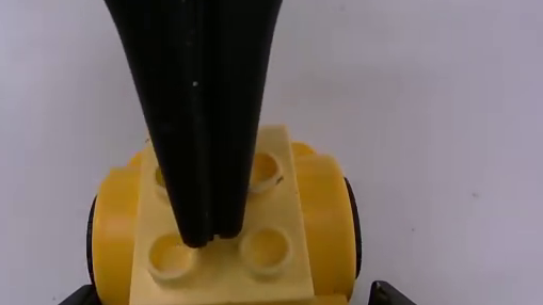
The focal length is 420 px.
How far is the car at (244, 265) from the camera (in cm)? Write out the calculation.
Actual size ≈ 5.5 cm
Endpoints: (90, 265), (358, 265)
Size in the image = 358 - 90 = 268 px
Distance from the camera = focal length × actual size / size in the image = 420 × 5.5 / 268 = 8.6 cm
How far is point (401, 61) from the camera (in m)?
0.154
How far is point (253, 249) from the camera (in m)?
0.071
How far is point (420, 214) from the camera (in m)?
0.119
